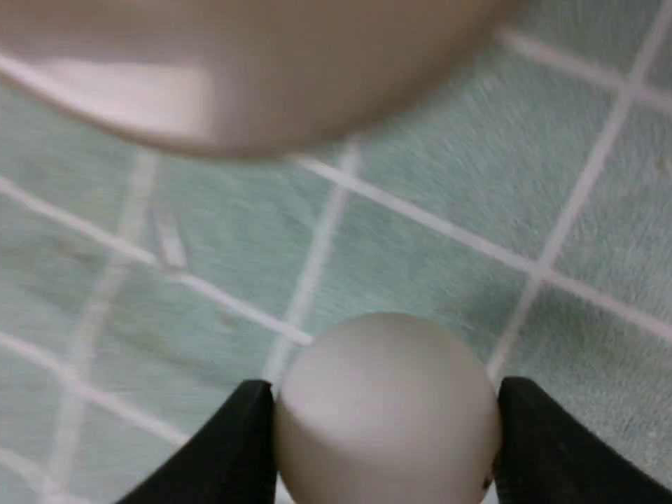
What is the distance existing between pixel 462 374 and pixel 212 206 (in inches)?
3.29

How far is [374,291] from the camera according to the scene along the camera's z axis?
151 mm

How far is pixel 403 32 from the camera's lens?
0.136 metres

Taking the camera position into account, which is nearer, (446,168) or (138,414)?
(446,168)

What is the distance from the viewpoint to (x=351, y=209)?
149 millimetres

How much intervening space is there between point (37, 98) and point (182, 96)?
1.62 inches

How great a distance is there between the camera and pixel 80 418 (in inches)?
7.20

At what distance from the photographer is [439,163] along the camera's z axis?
0.141 metres

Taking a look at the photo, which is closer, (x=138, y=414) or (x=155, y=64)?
(x=155, y=64)

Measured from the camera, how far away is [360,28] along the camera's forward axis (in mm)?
138

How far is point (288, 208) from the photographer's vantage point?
15.3 centimetres

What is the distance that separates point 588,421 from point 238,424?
87 mm

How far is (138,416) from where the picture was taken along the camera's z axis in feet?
0.581

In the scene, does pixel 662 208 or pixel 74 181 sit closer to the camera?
pixel 662 208

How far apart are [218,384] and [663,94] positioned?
0.409 feet

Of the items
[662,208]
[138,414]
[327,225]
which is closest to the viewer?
[662,208]

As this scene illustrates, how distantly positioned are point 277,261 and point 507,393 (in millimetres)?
70

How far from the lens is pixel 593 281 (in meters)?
0.137

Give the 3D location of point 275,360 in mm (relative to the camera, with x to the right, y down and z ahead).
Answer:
(-15, 28, 162)

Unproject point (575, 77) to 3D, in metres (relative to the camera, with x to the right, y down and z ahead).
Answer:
(0.049, -0.036, 0.130)

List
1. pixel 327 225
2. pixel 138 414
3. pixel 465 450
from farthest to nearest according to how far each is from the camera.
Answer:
pixel 138 414 → pixel 327 225 → pixel 465 450

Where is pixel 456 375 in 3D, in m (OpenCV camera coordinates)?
(0.019, 0.019, 0.099)

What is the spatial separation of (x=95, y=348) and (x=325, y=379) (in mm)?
102
